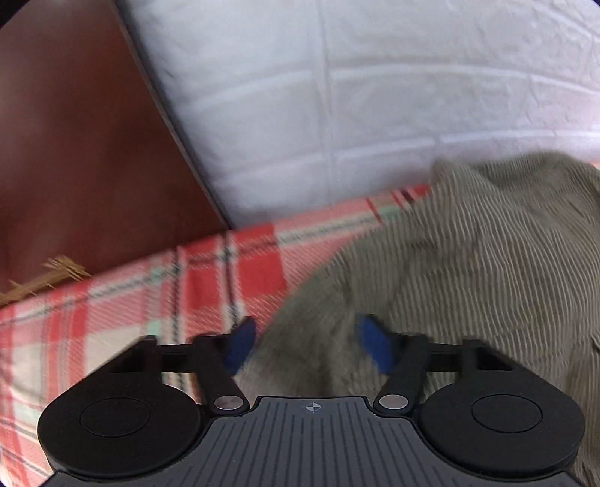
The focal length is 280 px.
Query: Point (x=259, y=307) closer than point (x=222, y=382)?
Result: no
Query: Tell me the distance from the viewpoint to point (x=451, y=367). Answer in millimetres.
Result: 80
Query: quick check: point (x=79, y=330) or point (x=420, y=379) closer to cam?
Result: point (x=420, y=379)
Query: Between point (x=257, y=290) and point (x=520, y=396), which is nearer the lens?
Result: point (x=520, y=396)
